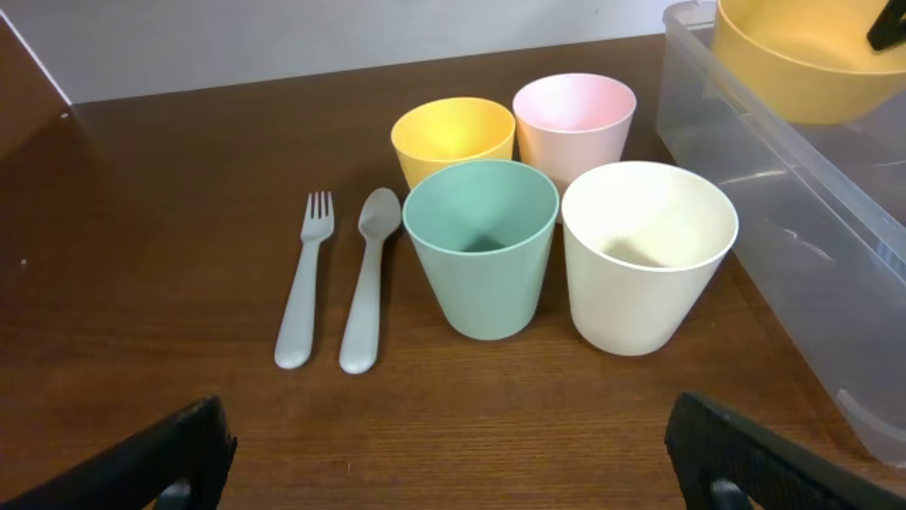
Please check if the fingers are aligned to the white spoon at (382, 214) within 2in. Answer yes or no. no
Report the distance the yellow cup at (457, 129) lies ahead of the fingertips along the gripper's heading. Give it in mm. 255mm
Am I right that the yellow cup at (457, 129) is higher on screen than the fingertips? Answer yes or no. yes
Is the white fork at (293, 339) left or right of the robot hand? left
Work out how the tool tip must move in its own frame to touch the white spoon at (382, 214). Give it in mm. 56mm left, 56mm down and 265mm forward
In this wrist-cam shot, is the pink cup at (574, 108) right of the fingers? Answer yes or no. yes
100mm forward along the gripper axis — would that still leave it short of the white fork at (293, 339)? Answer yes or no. yes
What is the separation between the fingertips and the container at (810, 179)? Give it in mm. 205mm
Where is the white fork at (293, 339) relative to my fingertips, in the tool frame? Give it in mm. 99mm left, 99mm down and 162mm forward
